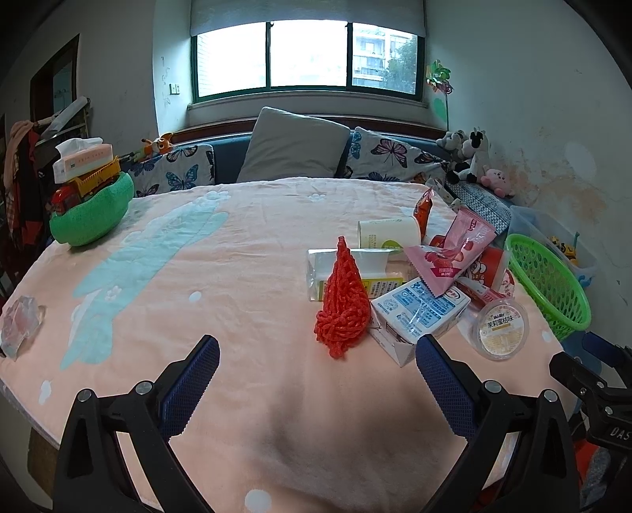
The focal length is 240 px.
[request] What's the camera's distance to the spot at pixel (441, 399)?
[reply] 7.7 centimeters
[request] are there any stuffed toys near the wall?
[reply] yes, there are a few stuffed toys by the wall on the right.
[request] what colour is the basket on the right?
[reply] bright green
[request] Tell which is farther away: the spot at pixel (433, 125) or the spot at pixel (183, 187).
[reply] The spot at pixel (433, 125)
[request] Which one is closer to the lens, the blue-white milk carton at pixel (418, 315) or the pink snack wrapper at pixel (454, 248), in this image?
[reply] The blue-white milk carton
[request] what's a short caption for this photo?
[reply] robot grippers facing a cluttered table
